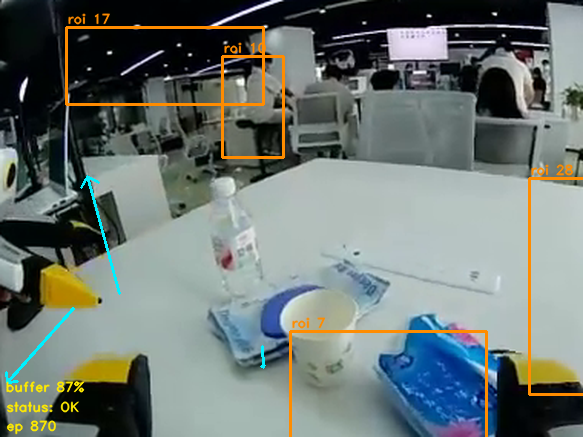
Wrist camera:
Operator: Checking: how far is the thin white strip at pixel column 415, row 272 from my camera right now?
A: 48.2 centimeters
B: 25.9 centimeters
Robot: A
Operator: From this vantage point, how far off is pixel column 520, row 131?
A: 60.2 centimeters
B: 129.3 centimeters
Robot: B
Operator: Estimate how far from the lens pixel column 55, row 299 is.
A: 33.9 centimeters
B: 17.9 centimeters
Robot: B
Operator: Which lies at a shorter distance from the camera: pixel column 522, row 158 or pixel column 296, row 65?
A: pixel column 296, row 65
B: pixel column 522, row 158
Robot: B
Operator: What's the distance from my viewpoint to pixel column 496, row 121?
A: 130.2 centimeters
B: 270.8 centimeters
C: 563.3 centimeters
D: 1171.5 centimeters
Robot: A
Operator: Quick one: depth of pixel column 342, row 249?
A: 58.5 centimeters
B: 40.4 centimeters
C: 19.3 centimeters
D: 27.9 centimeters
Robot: A
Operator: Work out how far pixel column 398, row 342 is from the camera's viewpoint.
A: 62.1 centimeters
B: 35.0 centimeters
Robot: B
